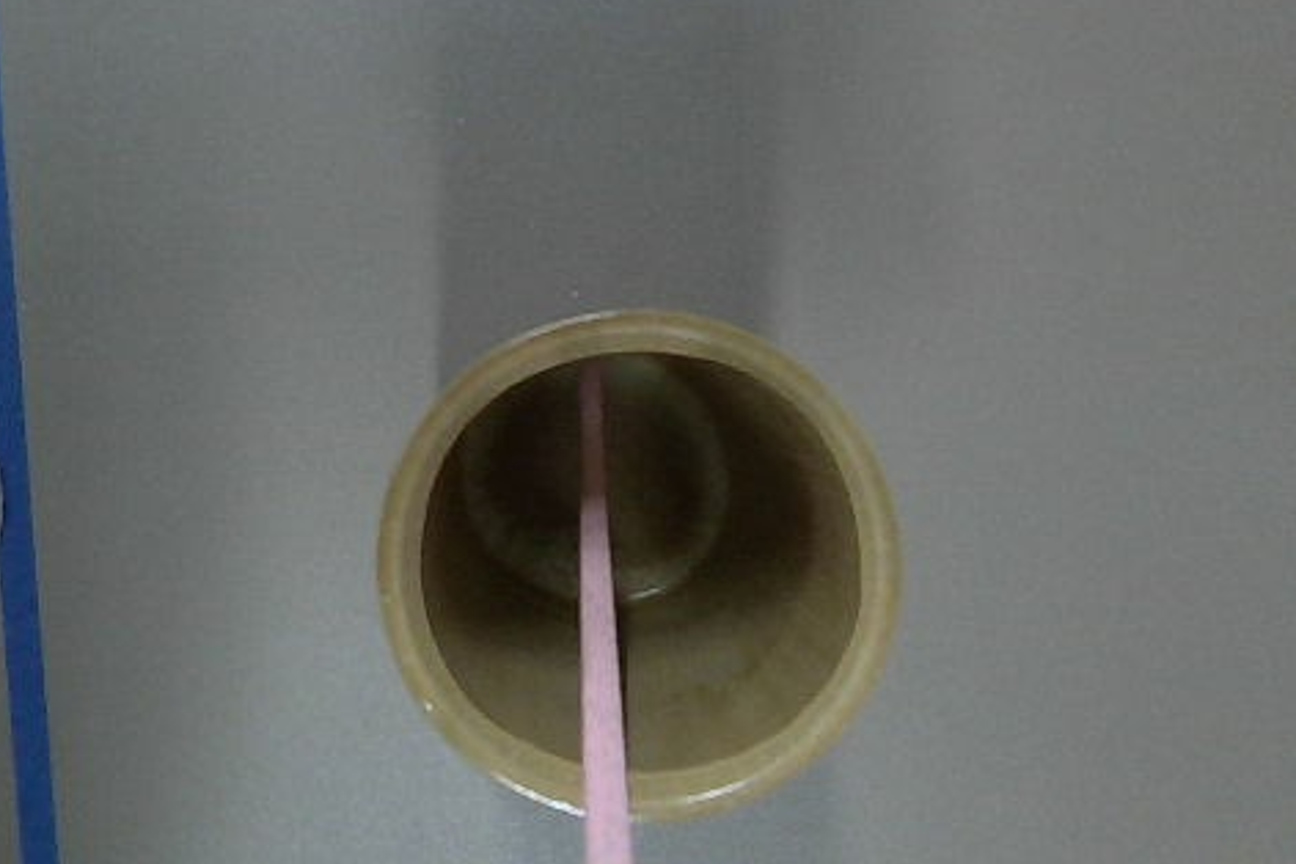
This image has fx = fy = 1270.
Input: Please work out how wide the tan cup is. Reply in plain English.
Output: The tan cup: about 8.3 cm.
